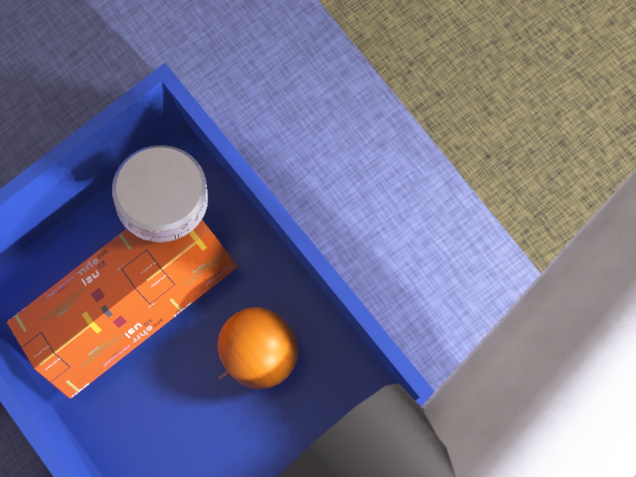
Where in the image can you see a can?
(160, 193)

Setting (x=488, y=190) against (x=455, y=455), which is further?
(x=488, y=190)

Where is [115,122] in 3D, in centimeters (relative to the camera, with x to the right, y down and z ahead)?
(-18.7, -10.7, 115.2)

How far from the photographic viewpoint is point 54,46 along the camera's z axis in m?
1.299

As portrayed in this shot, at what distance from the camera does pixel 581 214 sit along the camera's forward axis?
6.360ft

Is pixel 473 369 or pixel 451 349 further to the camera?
pixel 451 349

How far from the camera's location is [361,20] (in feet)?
6.744

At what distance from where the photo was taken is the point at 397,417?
0.470 meters

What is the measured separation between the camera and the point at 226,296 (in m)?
1.211

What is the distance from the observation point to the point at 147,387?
1.197 meters

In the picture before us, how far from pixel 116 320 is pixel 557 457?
0.728 metres

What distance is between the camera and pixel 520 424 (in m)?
0.472

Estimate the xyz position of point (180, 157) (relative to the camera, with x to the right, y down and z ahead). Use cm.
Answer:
(-12.5, -7.4, 113.3)

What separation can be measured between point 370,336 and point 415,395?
65 millimetres

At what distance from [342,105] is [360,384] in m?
0.281

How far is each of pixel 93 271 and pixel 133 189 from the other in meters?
0.095

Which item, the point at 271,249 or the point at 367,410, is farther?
the point at 271,249

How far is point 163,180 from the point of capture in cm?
112.4
